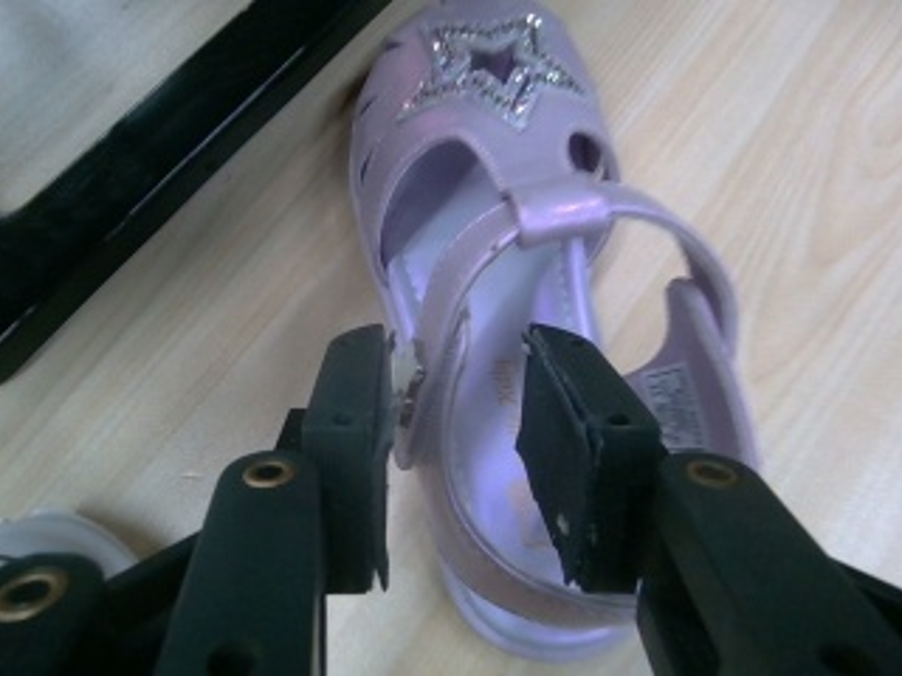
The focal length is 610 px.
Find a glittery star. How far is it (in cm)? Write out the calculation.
Position in the image: (494, 66)
Edges: (434, 62), (574, 76)
Size in the image = sqrt((574 - 434)**2 + (76 - 62)**2) = 141 px
Real size ~ 3.4 cm
Depth = focal length * real size / size in the image = 610 * 3.4 / 141 = 14.7 cm
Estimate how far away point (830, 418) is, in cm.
16.6
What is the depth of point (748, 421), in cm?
10.3
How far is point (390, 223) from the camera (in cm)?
15.7
